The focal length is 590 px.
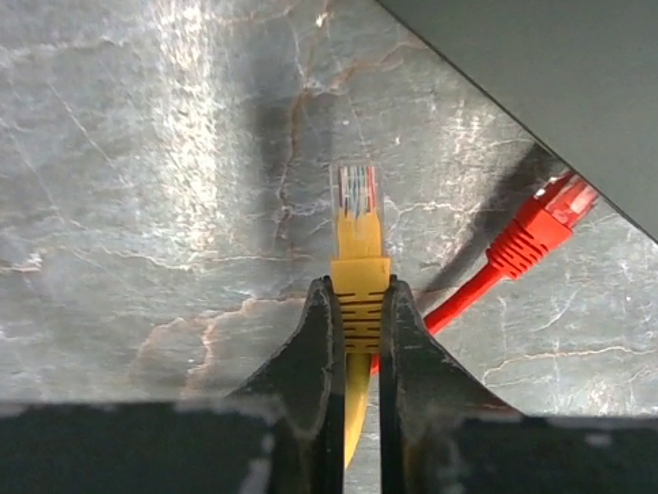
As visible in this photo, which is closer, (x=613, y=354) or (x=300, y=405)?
(x=300, y=405)

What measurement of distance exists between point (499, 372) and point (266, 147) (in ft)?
0.355

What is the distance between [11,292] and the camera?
171 millimetres

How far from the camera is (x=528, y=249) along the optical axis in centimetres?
15.8

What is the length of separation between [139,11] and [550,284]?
139mm

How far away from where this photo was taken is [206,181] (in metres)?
0.160

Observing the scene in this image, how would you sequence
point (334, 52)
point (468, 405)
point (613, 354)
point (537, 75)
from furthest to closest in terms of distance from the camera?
point (613, 354) > point (334, 52) > point (537, 75) > point (468, 405)

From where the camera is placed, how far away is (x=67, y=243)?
0.166 m

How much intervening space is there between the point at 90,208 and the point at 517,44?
4.57 inches

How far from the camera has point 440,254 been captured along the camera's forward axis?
0.174 meters

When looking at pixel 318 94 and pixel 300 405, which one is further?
pixel 318 94

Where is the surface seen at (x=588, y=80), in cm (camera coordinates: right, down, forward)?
(5.9, -3.8, 12.8)

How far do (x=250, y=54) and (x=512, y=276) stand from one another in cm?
9.2

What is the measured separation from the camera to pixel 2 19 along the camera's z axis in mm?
139

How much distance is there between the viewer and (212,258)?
0.558 feet

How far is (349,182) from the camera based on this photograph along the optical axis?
0.423 ft

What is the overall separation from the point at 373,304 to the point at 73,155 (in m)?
0.087

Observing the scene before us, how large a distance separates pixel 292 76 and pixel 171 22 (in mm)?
31

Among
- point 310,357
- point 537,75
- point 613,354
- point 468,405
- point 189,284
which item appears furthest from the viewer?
point 613,354

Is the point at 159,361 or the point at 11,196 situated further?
the point at 159,361

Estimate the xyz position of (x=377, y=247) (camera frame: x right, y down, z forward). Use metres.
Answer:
(0.011, 0.000, 0.130)

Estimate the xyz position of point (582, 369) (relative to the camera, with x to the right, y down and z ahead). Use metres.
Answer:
(0.087, 0.042, 0.197)

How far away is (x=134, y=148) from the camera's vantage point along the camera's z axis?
0.507ft
